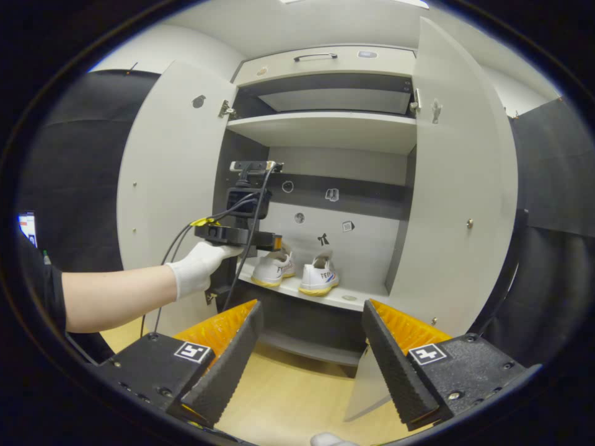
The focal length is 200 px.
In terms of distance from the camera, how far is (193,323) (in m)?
0.438

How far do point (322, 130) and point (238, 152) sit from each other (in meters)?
0.262

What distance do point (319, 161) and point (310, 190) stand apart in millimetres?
122

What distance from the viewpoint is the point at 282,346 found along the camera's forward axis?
43.5 centimetres

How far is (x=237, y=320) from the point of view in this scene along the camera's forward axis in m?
0.112

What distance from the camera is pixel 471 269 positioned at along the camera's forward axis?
97 millimetres

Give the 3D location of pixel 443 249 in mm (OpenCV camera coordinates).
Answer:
(145, 29, 157)

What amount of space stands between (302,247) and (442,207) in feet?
1.828

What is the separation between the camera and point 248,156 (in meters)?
0.604

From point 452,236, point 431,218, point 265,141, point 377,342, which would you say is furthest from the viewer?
point 265,141

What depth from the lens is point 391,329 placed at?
9.3 centimetres

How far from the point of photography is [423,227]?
238 millimetres

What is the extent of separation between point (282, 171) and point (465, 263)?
67.5 cm

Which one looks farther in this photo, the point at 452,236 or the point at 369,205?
the point at 369,205

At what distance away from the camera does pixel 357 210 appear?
24.44 inches

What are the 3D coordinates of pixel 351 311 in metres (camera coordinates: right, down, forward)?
(0.189, 0.364, 0.629)

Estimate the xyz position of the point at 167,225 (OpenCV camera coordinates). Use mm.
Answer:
(-293, 5, 374)

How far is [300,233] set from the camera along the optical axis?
27.60 inches

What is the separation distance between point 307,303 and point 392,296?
0.422m

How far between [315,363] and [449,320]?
562 millimetres

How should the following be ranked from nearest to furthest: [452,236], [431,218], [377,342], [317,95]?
[377,342]
[452,236]
[431,218]
[317,95]

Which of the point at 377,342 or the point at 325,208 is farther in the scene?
the point at 325,208

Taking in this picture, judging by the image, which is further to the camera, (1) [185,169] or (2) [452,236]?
(1) [185,169]
